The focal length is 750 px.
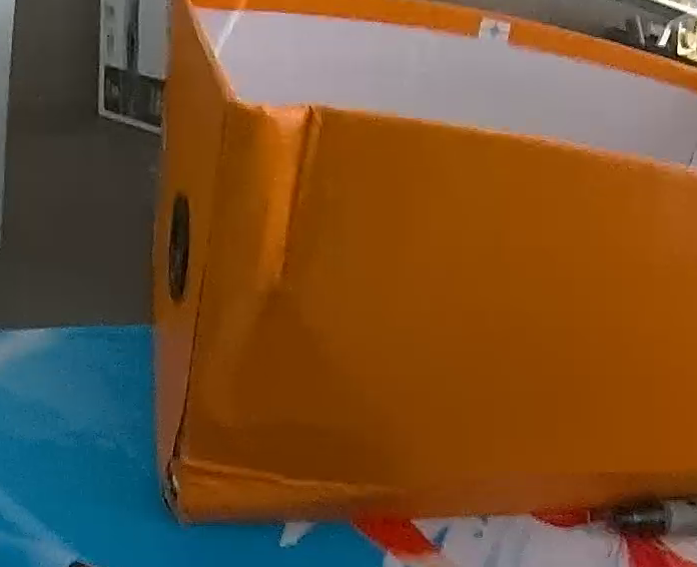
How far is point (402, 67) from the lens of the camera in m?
0.326

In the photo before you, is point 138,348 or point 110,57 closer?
point 138,348

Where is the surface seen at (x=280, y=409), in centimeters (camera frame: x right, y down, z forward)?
(-1.4, 2.7, 15.8)

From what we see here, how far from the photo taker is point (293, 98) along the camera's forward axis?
321mm

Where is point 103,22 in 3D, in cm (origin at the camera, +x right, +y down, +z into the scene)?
(-13.4, -15.6, 40.2)

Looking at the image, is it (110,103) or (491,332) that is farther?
(110,103)

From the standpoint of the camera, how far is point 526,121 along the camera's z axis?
35.4 centimetres

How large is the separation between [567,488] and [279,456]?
3.21 inches

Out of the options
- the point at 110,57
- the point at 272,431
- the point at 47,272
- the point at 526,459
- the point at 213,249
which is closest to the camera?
the point at 213,249

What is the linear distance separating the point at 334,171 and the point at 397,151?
0.012m

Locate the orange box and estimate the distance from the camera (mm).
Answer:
[523, 318], 158 mm

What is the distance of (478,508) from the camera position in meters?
0.190

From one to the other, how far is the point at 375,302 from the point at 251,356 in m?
0.027

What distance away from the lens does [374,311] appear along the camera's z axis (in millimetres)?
150

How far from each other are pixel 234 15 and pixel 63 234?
117 mm

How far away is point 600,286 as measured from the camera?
158mm

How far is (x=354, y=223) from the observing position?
0.140m

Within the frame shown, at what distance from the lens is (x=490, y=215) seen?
0.474ft
